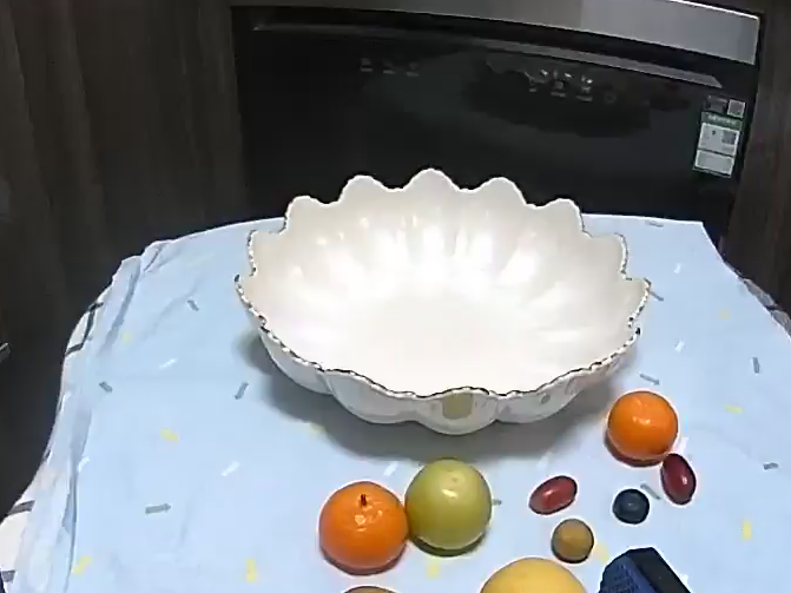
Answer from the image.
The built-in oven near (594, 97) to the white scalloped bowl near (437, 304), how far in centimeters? about 31 centimeters
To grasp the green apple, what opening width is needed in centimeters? about 5 centimeters
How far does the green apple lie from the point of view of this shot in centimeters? about 36 centimeters
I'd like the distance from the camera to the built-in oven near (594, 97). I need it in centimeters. about 66 centimeters
